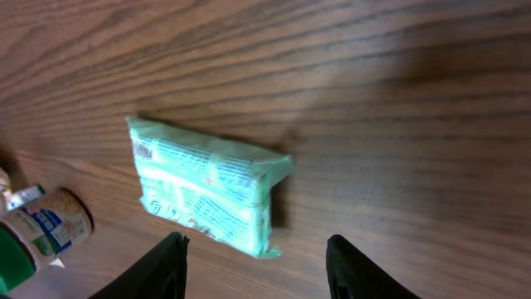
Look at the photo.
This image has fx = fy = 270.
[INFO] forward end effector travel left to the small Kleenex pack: 6.4 cm
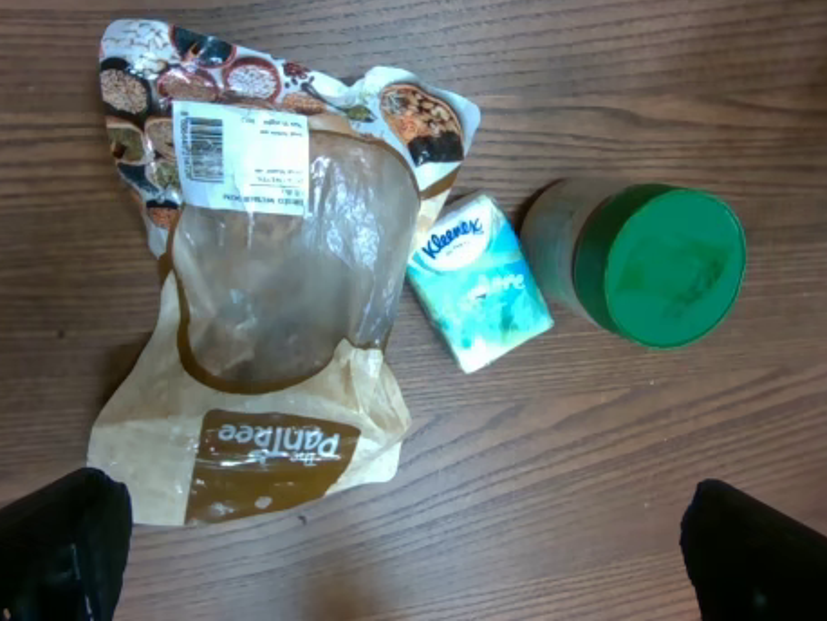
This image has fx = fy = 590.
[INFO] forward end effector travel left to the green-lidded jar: 14.4 cm
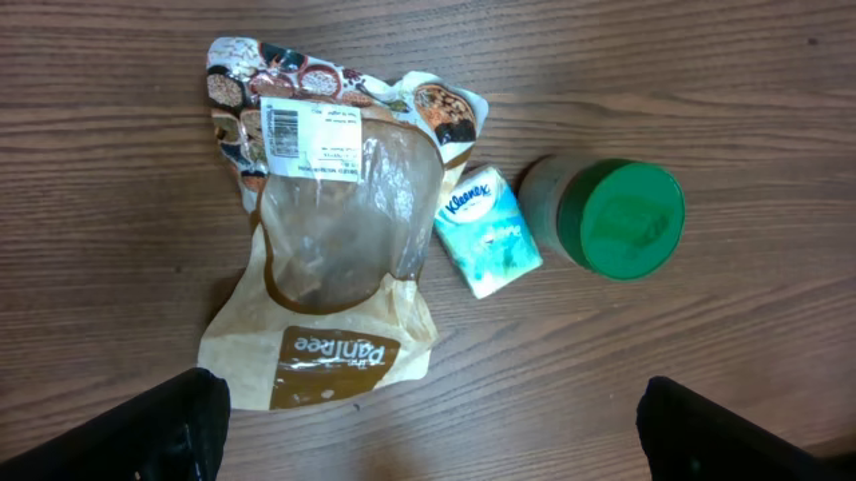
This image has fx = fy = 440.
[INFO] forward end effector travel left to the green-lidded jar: 14.3 cm
